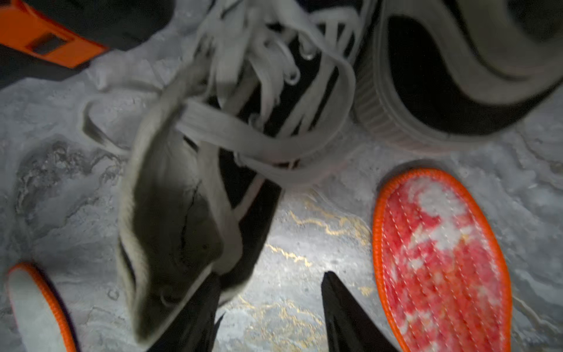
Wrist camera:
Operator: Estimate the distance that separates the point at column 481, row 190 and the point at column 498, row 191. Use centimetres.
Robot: around 1cm
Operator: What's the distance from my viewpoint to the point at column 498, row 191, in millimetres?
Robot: around 130mm
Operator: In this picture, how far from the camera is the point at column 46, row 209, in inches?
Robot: around 8in
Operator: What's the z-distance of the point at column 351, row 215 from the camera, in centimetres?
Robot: around 15cm
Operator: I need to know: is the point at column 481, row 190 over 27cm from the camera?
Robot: no
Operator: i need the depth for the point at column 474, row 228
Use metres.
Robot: around 0.13m
